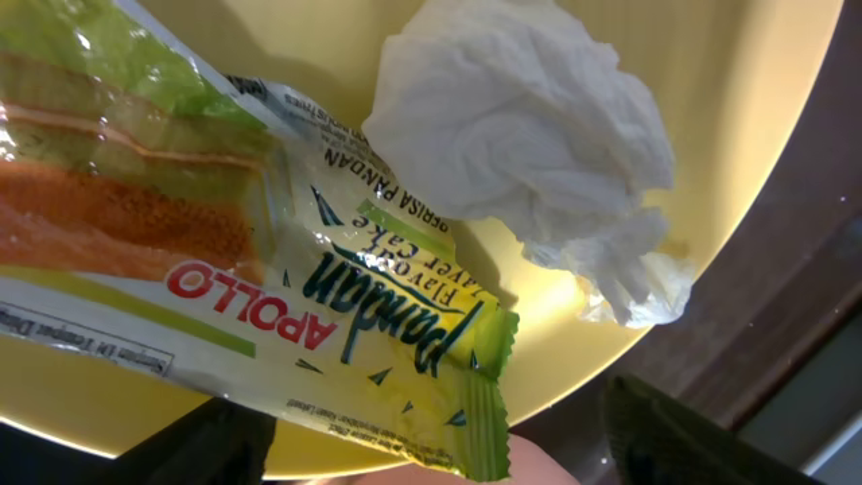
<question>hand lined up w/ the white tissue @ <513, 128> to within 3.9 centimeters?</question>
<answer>No</answer>
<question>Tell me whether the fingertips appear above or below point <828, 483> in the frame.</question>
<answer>Above</answer>
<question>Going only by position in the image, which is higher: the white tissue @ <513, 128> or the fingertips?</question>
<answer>The white tissue @ <513, 128></answer>
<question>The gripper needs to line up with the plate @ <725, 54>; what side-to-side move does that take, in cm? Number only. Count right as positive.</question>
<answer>7.0</answer>
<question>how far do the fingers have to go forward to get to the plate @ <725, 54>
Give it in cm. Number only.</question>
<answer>4.2</answer>
